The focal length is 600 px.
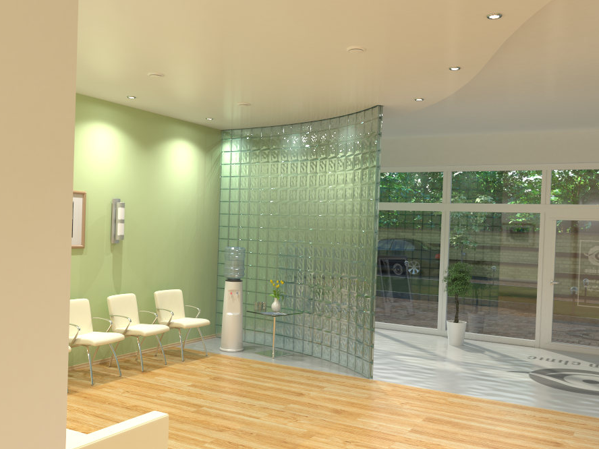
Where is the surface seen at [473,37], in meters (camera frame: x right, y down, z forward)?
(1.34, -1.45, 4.64)

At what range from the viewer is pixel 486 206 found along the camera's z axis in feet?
33.3

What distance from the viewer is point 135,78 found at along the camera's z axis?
6.41 meters

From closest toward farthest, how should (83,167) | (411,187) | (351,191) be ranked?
(83,167) < (351,191) < (411,187)

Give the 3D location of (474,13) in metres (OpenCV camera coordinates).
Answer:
(1.21, -1.46, 4.14)

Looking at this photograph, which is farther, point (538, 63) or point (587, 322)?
point (587, 322)

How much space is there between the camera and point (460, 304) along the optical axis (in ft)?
34.0

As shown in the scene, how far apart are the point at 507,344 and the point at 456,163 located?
10.4 ft

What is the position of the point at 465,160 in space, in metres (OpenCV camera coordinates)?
(2.84, -1.09, 10.24)

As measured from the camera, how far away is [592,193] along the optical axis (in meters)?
9.34

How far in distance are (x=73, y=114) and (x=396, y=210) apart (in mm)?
9085

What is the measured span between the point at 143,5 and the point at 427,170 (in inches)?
287

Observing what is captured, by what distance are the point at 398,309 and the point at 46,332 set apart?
9.20 meters

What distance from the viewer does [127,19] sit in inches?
179

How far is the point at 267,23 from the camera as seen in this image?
14.8ft

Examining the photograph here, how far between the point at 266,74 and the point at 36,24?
4.00m

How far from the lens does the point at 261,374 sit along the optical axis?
735 centimetres

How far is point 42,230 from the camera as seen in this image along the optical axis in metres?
2.19

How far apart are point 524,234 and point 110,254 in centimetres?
651

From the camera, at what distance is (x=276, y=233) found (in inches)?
356

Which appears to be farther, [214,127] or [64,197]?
[214,127]

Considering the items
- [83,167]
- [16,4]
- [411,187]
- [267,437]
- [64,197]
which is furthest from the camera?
[411,187]
